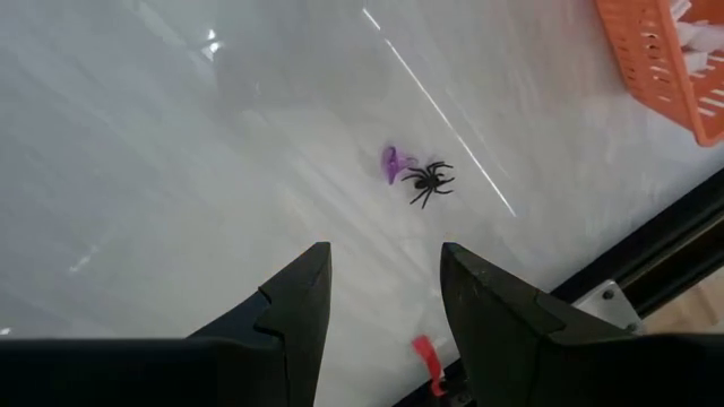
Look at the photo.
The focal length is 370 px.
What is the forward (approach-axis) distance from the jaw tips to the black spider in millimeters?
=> 136
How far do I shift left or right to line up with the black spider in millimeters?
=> 34 to the right
